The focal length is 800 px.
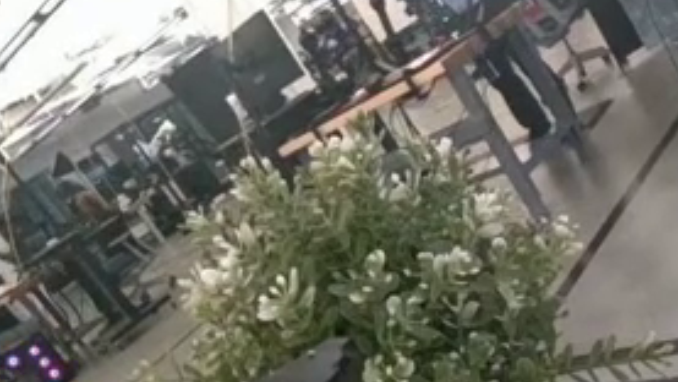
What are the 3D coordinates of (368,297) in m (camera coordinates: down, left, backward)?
(0.036, -0.010, -0.268)

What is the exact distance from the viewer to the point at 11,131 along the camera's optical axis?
3773 mm

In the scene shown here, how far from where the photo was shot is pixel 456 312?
0.285 m

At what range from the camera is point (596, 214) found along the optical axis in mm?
2488

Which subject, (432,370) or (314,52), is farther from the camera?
(314,52)

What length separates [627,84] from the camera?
3.114 metres

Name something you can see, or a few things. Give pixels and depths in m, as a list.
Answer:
- potted plant [400,341]: 0.269 m

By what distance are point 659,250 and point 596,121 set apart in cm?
106.2

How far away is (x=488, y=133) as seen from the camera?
288.4 centimetres

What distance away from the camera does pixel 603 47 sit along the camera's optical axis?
121.57 inches

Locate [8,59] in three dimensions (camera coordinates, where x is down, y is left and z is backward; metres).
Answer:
(-0.533, 1.332, -3.689)

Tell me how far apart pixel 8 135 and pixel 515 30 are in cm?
223.4

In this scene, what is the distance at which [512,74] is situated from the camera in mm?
2919

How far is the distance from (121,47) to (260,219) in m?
3.389

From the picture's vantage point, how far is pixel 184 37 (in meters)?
3.423

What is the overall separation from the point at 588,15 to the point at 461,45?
25.49 inches

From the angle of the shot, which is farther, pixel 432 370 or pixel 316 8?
pixel 316 8

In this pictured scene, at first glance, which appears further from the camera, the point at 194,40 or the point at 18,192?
the point at 18,192
